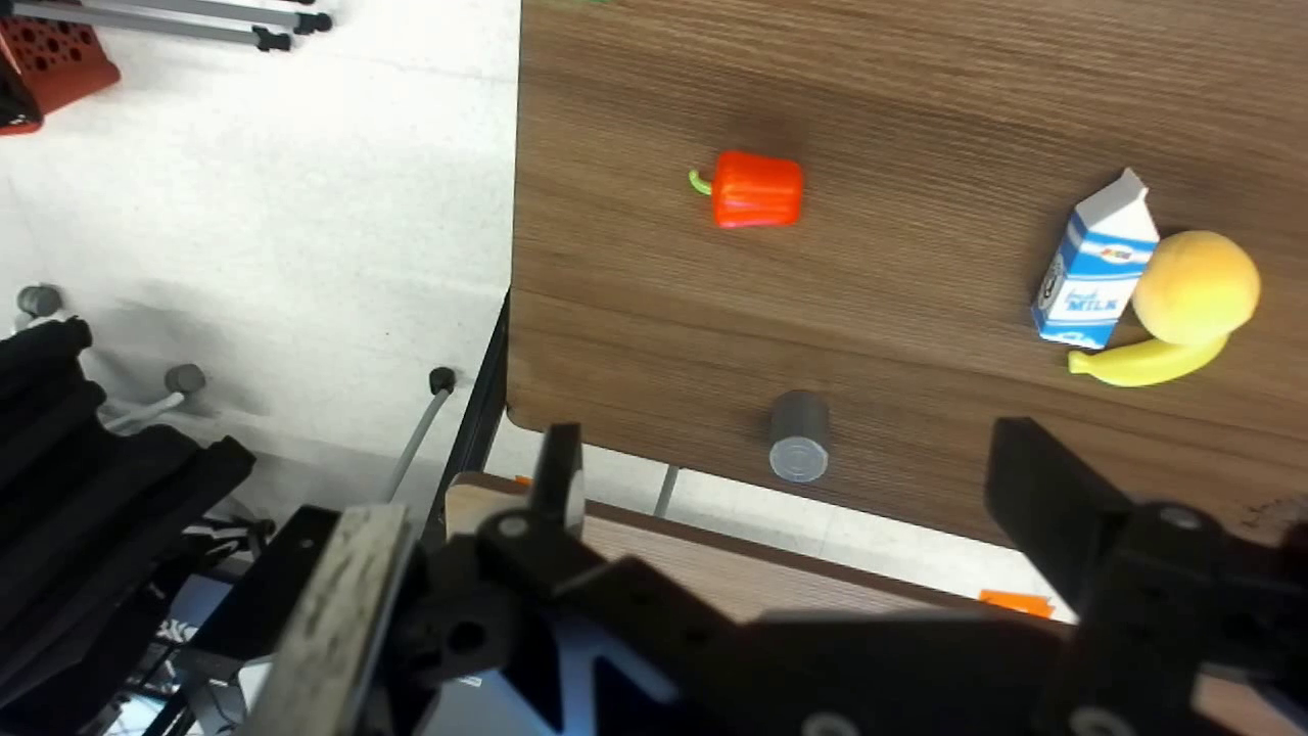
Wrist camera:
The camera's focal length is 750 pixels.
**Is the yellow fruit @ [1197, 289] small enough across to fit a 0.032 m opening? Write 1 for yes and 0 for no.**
0

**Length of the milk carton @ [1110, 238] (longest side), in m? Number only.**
0.104

